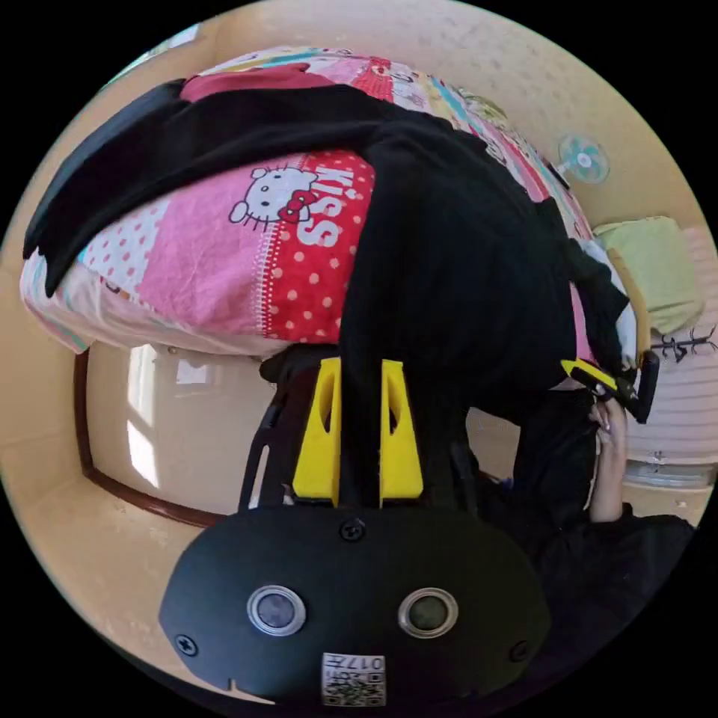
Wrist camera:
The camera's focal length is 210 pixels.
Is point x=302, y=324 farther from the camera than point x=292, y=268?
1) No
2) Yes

2

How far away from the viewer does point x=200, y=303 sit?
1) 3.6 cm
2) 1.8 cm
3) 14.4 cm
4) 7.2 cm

3

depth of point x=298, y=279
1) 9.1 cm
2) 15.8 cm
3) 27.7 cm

2

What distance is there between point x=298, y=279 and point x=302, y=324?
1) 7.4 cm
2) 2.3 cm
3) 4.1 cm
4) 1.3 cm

3

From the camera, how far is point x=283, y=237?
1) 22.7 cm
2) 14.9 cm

2

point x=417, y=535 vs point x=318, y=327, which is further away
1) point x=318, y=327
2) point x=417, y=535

1

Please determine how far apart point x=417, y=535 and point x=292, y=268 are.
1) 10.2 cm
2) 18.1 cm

2

